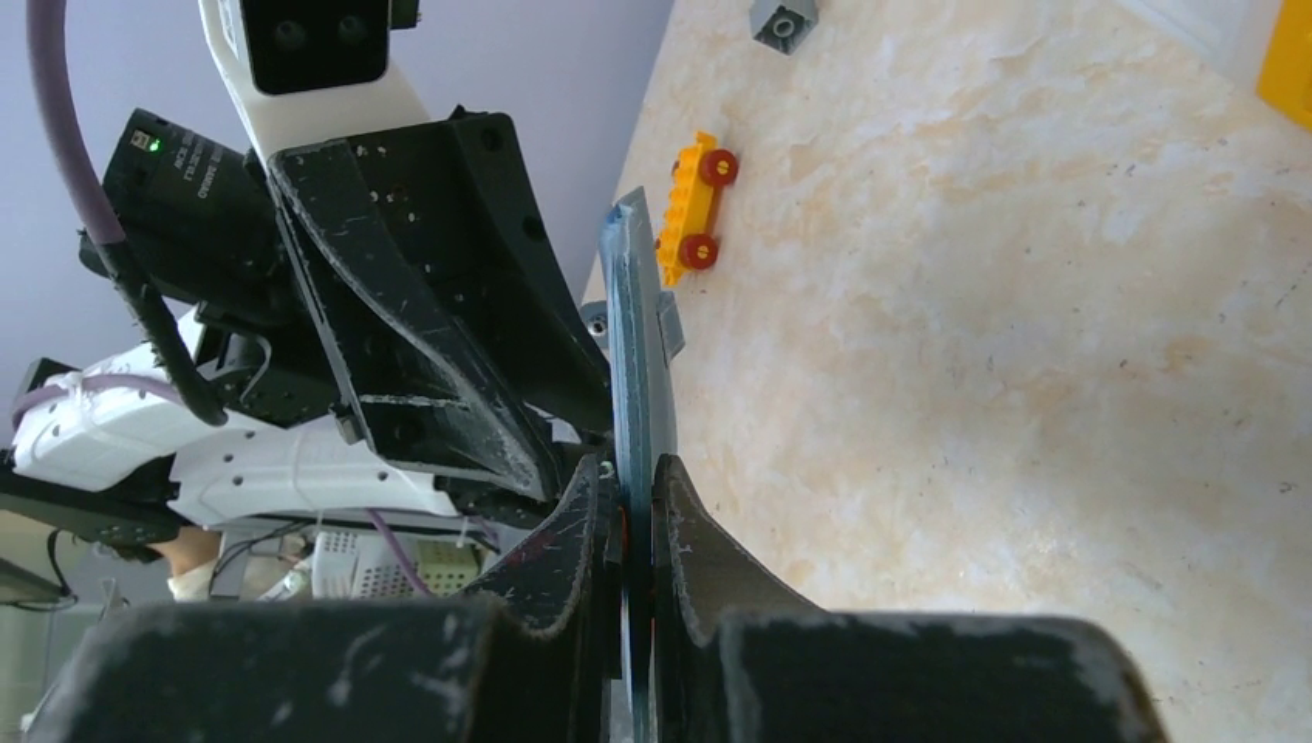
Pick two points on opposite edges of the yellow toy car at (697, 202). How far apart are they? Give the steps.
Physical size ≈ 11.1 cm
Edges: (679, 278), (713, 137)
Size in the image = √((713 - 679)² + (278 - 137)²) = 145 px
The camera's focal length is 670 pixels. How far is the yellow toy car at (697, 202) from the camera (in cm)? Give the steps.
Depth = focal length × physical size / size in the image = 670 × 11.1 / 145 = 51.3 cm
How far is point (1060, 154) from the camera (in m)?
0.273
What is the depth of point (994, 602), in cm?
26.6
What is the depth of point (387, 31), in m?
0.208
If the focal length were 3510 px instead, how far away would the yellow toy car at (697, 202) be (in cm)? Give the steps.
Depth = focal length × physical size / size in the image = 3510 × 11.1 / 145 = 268.7 cm
